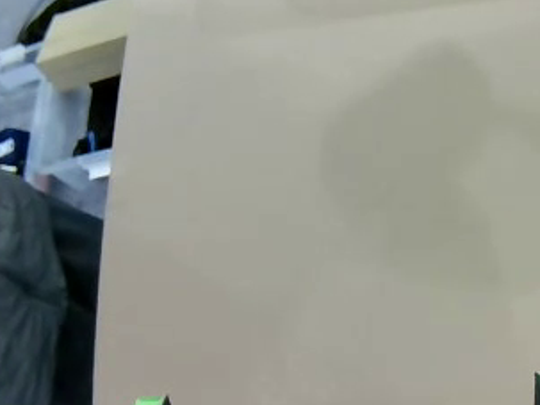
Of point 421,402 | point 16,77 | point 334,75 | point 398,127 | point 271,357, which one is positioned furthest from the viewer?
point 16,77

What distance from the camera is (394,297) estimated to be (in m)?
0.491

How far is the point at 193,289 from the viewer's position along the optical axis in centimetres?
54.2

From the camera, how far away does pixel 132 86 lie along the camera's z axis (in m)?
0.655

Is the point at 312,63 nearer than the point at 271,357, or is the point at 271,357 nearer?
the point at 271,357

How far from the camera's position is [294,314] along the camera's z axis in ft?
1.667

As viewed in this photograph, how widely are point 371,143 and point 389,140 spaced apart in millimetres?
16

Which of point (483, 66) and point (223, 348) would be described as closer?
point (223, 348)

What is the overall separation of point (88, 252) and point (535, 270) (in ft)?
1.737

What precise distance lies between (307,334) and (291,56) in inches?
10.63

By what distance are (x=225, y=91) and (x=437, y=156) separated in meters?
0.214

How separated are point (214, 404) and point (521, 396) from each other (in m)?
0.236

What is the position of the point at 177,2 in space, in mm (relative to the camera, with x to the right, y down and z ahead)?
(-105, -219, 690)

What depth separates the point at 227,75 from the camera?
0.625 m

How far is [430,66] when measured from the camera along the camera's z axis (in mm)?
567

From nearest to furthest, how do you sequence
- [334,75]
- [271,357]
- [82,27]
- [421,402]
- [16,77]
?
1. [421,402]
2. [271,357]
3. [334,75]
4. [82,27]
5. [16,77]

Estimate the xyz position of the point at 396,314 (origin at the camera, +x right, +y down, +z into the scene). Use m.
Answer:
(0.096, 0.086, 0.485)

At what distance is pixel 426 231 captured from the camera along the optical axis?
0.505 m

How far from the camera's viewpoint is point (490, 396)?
0.439 m

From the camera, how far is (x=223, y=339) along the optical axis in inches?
20.32

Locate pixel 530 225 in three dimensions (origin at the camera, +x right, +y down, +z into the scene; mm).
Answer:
(204, 18, 482)
